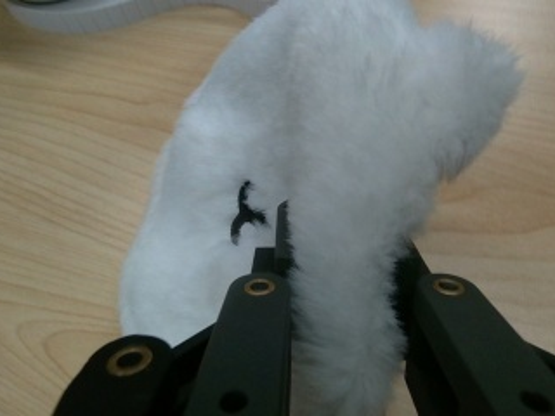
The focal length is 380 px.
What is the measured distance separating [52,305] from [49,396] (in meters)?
0.037

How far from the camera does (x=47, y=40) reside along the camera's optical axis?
264 mm

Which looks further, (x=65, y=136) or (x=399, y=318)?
(x=65, y=136)

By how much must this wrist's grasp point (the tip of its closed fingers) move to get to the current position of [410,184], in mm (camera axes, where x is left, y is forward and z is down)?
(-10, -39, -11)

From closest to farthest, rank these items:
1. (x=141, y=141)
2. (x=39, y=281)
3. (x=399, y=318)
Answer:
(x=399, y=318) < (x=39, y=281) < (x=141, y=141)

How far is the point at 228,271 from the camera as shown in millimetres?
122

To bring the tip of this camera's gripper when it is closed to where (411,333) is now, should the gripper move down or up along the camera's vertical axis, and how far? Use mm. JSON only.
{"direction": "down", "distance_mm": 20}

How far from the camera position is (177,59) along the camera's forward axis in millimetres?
238

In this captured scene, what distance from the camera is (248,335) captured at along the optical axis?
6.1 centimetres

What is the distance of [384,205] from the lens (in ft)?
0.243

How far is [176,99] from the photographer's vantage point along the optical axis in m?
0.221

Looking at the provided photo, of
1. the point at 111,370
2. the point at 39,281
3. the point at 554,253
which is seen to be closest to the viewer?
the point at 111,370

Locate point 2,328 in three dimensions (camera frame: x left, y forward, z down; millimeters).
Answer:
(117, 168, 52)

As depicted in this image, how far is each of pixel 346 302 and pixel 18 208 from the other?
0.190 meters

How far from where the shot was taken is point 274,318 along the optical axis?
6.5cm

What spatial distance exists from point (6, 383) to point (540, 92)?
282 millimetres

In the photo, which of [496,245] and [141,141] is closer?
[496,245]

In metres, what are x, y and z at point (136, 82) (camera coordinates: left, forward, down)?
(0.085, 0.233, -0.076)

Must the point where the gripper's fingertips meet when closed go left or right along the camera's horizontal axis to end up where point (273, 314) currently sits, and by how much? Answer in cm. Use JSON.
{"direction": "left", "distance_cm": 1.7}

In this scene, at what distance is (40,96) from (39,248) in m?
0.107

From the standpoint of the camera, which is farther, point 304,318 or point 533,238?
point 533,238

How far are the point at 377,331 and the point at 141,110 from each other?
7.58 inches

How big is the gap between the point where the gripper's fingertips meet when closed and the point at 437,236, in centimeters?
7.3

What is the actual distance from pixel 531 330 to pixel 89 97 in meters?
0.255

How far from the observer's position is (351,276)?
77 mm

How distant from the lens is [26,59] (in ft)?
0.844

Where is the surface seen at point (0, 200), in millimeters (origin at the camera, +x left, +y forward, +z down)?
(142, 202, -4)
